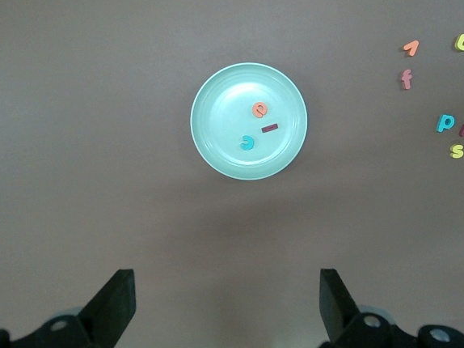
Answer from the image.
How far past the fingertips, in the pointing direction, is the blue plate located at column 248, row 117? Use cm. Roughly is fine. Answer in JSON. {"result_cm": 39}
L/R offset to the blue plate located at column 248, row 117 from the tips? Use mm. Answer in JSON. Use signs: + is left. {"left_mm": -10}
